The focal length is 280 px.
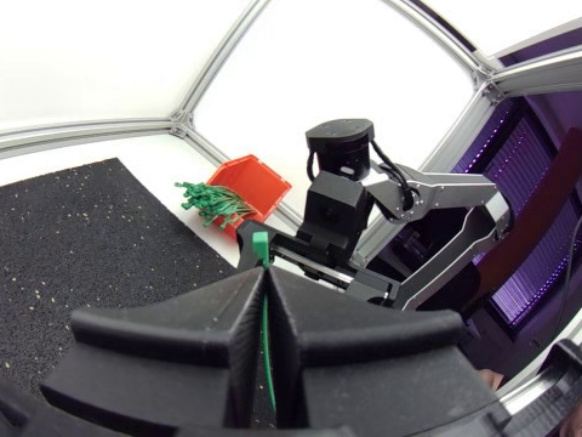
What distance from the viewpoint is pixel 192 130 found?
2.711ft

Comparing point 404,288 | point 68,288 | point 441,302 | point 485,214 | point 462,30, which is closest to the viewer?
point 68,288

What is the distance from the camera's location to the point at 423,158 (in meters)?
0.745

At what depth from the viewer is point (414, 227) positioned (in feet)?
6.166

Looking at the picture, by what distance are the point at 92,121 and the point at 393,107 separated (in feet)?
2.616

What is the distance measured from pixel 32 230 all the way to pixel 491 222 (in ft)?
2.241

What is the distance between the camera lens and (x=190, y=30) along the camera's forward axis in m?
0.563

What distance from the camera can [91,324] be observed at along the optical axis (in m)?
0.035

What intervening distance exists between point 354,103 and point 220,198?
0.492 m

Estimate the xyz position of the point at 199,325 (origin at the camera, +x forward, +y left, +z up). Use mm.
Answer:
(43, 15, -19)

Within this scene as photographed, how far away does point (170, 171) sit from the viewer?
63.6cm

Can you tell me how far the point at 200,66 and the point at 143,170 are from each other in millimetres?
410

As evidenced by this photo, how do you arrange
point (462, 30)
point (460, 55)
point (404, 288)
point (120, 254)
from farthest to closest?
point (460, 55) > point (462, 30) > point (404, 288) > point (120, 254)

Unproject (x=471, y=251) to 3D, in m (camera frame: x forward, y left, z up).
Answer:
(0.380, -0.296, -0.059)

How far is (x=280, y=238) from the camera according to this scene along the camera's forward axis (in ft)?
0.826

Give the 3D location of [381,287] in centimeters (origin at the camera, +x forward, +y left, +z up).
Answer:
(22.7, -7.9, -6.0)

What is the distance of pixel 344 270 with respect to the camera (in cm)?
23.6

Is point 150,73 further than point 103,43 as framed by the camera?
Yes

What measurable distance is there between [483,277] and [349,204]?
75.93 inches

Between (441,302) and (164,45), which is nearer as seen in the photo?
(164,45)

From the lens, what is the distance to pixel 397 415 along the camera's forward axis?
29 mm

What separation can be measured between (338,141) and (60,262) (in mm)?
371

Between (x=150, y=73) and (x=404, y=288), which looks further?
(x=150, y=73)
